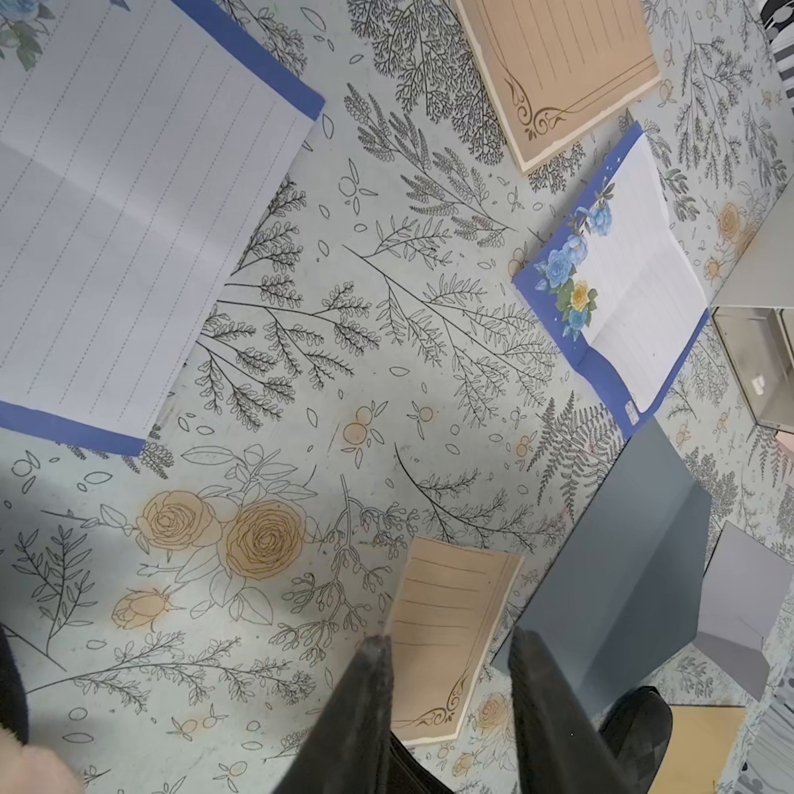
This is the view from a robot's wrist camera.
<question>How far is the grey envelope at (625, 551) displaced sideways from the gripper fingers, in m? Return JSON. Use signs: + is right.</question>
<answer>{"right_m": 0.152}</answer>
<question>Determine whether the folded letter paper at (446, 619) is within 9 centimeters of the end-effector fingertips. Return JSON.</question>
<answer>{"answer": false}</answer>
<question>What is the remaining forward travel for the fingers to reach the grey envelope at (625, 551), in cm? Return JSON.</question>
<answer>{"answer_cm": 21.9}</answer>
